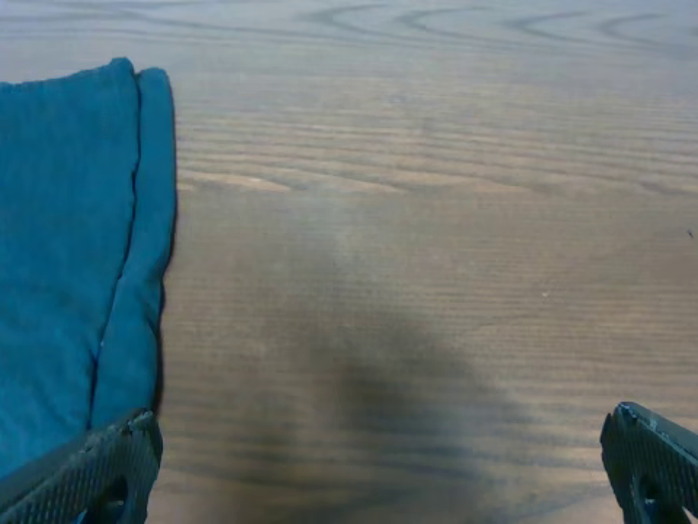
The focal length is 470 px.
So how far away from us is the navy cloth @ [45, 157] in this picture in m? No need to be exact. Answer in a sentence. I'd say 0.30 meters.
How should I move, left or right, to get my gripper in line with the navy cloth? Tell me briefly. From what I can see, left.
